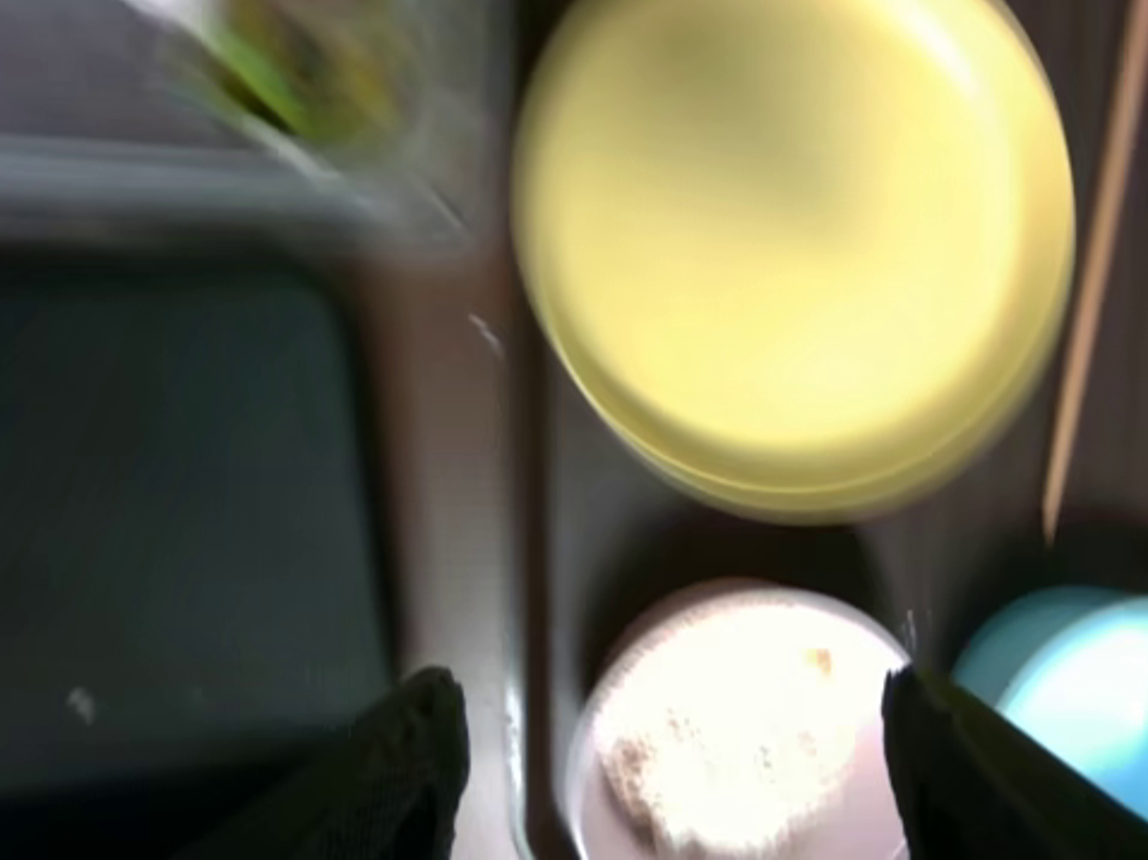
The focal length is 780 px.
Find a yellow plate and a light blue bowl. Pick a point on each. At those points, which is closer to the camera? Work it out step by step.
Yellow plate: pixel (793, 188), depth ≈ 26.4 cm
Light blue bowl: pixel (1125, 676), depth ≈ 31.3 cm
Compare the depths: 26.4 < 31.3
Closer: yellow plate
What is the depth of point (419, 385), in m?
0.254
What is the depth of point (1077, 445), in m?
0.300
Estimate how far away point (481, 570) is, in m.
0.265
